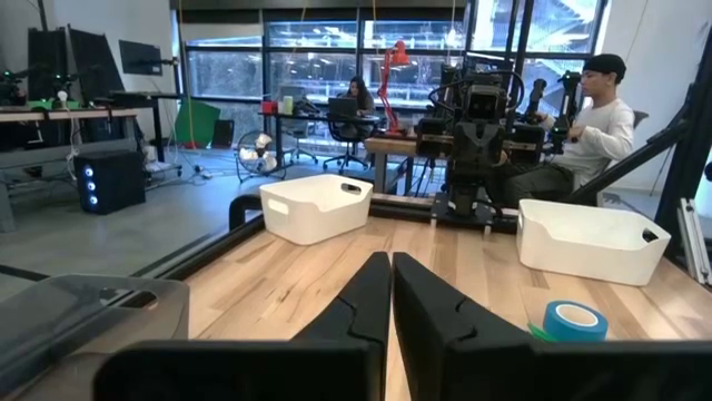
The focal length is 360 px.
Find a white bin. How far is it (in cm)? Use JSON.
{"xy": [315, 206], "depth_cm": 60.4}
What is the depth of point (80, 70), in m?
3.398
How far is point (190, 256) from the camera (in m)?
0.520
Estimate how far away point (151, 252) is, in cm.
244.6
